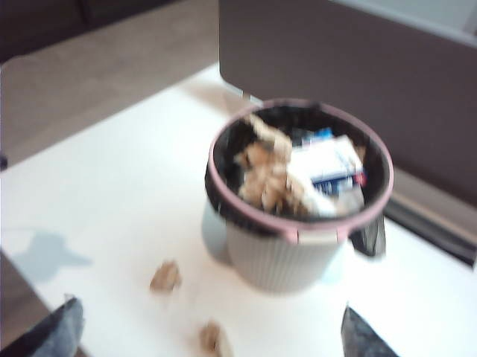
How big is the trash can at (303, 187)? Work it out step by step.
True size ≈ 24.4 cm
Opposite edges: (222, 217), (389, 156)
Apparent size = √((389 − 222)² + (217 − 156)²) = 178 px
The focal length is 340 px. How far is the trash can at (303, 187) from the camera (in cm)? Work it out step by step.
Depth = focal length × true size / apparent size = 340 × 24.4 / 178 = 46.6 cm
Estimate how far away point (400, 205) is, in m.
0.74
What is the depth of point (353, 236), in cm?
40.4
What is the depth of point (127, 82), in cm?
235.1
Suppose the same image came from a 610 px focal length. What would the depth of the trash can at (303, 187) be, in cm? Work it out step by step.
Depth = focal length × true size / apparent size = 610 × 24.4 / 178 = 83.6 cm
